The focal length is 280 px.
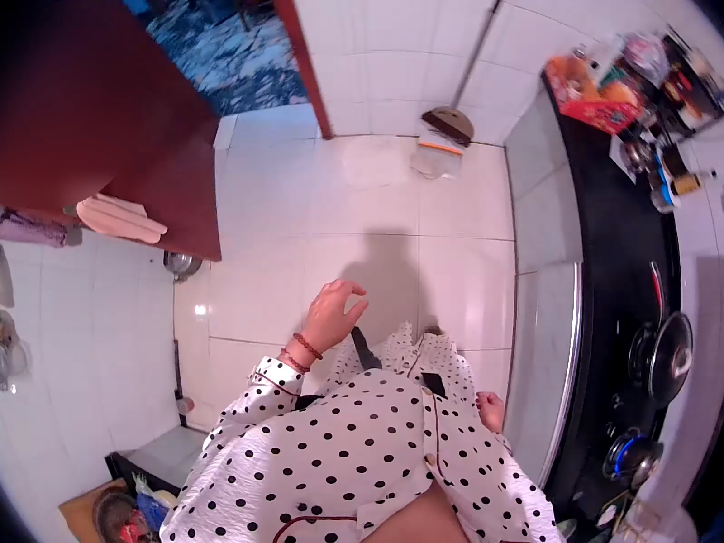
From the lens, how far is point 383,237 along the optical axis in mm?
1412

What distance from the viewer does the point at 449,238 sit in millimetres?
1388

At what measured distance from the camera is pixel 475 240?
1.378 meters

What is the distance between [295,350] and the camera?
1.271ft

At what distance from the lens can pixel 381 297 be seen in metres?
1.404

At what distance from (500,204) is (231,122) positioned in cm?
178.1

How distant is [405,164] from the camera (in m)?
1.394

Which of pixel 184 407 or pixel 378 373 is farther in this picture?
pixel 184 407

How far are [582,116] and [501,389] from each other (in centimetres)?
138.2

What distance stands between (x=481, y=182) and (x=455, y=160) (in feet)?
0.624

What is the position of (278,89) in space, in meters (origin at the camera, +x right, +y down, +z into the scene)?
(-0.579, -1.233, 1.531)

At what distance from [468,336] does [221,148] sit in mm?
1836

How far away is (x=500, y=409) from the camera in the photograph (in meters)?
0.549

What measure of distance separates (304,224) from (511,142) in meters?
1.209

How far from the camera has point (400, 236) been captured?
140.4 centimetres

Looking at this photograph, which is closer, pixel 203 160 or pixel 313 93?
pixel 313 93

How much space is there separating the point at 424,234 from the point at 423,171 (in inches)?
13.34

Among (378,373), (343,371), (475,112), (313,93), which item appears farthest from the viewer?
(475,112)

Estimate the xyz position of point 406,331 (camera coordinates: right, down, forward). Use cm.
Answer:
(13.6, 18.4, 82.9)

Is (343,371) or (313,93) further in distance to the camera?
(313,93)

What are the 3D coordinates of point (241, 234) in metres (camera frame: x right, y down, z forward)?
(-0.691, -0.216, 1.474)

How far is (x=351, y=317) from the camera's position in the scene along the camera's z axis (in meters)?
0.439

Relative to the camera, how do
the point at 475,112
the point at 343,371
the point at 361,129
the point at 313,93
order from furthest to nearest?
the point at 361,129 → the point at 475,112 → the point at 313,93 → the point at 343,371
